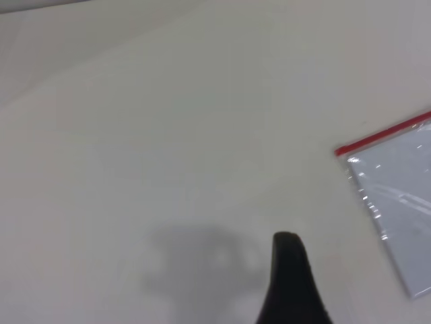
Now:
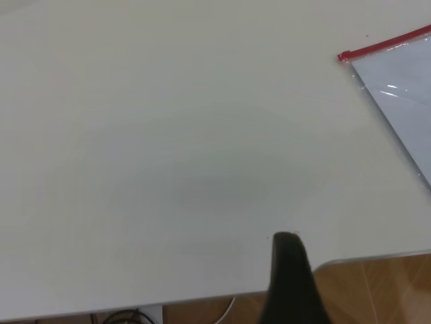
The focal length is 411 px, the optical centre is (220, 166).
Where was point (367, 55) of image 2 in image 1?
[362, 150]
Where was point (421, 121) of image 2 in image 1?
[407, 221]
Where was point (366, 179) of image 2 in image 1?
[357, 281]
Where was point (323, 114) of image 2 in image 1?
[320, 215]
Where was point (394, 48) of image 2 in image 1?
[387, 141]
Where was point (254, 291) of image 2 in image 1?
out of view
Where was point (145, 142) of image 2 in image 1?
[162, 249]
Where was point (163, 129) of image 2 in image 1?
[178, 235]
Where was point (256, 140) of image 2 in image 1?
[261, 243]
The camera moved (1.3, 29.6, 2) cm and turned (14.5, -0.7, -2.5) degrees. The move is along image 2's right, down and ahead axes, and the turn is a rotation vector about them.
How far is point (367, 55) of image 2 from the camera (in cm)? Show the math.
Same point in image 1: (362, 150)
Lens distortion: small
Corrected for the turn = (362, 150) rotated by (-14.5, 0.7, 2.5) degrees = (370, 262)
Disparity in y = 262 - 55 = 207 px
Pixels from centre = 262 - 166 = 96 px
Depth = (focal length * move down - pixels from centre * move ahead) / disparity = (411 * 29.6 - 96 * 2) / 207 = (12165.6 - 192) / 207 = 11973.6 / 207 = 57.8 cm
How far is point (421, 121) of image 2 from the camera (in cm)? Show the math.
Same point in image 1: (407, 221)
Lens distortion: small
Corrected for the turn = (407, 221) rotated by (-14.5, 0.7, 2.5) degrees = (422, 343)
Disparity in y = 343 - 121 = 222 px
Pixels from centre = 343 - 166 = 177 px
Depth = (focal length * move down - pixels from centre * move ahead) / disparity = (411 * 29.6 - 177 * 2) / 222 = (12165.6 - 354) / 222 = 11811.6 / 222 = 53.2 cm
